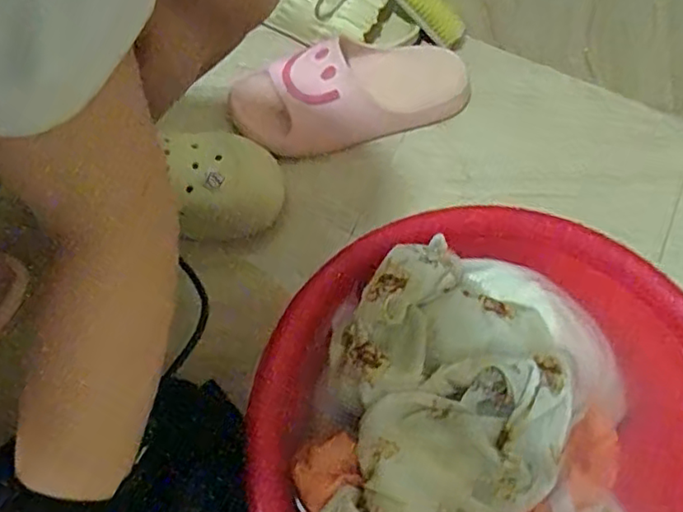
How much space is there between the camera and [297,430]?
1.521ft

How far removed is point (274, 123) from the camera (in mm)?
676

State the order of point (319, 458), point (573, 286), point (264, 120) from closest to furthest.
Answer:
point (319, 458) < point (573, 286) < point (264, 120)

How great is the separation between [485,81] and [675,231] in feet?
0.879

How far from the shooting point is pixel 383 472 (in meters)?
0.423

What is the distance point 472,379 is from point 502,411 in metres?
0.031

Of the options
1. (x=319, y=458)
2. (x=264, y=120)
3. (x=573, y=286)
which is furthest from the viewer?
(x=264, y=120)

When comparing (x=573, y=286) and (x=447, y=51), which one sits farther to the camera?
(x=447, y=51)

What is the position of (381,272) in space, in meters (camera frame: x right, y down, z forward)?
(0.031, 0.012, 0.475)

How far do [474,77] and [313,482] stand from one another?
0.505 meters

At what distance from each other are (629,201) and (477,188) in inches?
6.46

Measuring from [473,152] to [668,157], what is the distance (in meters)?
0.212

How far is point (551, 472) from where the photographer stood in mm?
443

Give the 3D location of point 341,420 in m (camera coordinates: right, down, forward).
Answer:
(0.000, 0.122, 0.463)

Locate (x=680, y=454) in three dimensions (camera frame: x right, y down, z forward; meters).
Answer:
(0.254, 0.149, 0.467)

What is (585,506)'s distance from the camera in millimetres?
473

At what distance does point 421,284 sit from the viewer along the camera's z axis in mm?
473

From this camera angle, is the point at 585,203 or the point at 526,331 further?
the point at 585,203

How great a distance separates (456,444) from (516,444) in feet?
0.140

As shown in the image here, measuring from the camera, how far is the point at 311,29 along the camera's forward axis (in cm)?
71.9

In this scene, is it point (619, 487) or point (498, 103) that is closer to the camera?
point (619, 487)

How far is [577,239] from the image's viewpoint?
50.4 cm

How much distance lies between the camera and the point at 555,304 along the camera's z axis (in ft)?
1.673
